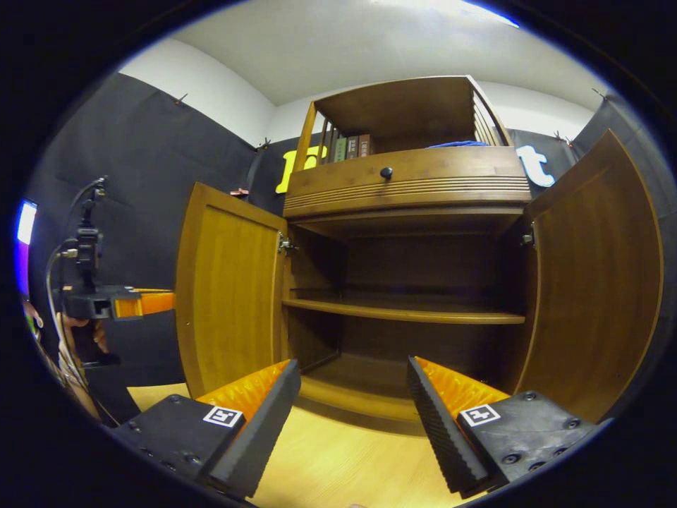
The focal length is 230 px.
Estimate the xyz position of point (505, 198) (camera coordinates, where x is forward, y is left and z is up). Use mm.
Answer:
(314, -297, 117)

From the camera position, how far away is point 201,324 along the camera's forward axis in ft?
1.031

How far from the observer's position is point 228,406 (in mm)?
75

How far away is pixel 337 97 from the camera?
2.174 ft

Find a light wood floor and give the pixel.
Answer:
[336, 466]

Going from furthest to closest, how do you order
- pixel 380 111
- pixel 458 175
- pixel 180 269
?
pixel 380 111
pixel 458 175
pixel 180 269

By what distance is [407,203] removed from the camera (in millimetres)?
408

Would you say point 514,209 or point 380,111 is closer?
point 514,209

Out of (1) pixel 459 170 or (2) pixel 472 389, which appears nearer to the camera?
(2) pixel 472 389

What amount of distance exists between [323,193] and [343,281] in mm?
419

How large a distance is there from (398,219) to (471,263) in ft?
1.203

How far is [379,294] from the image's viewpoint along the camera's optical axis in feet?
2.467

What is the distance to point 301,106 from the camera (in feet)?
6.152

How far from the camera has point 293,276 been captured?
0.582m

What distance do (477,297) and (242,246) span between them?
673 mm

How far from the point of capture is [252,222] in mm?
444

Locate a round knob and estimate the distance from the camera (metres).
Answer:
[386, 172], 0.425 metres

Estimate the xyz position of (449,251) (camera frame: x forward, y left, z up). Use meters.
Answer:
(0.677, -0.363, 0.011)

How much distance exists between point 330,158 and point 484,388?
911mm
